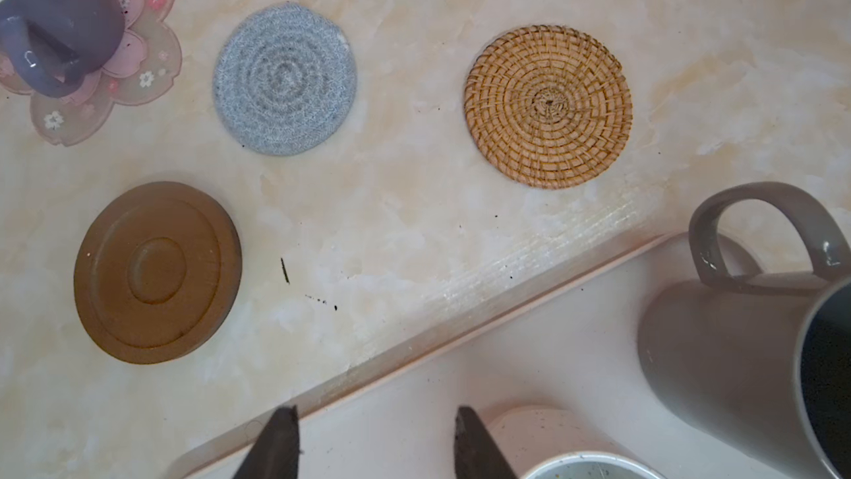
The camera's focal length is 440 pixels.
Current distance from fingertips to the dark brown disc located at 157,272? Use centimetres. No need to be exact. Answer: 24
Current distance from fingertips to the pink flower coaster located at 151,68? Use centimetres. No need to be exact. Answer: 32
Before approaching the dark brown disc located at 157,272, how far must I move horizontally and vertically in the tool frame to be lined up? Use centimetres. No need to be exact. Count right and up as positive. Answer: (-14, -10)
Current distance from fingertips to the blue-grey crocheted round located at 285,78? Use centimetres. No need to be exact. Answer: 26
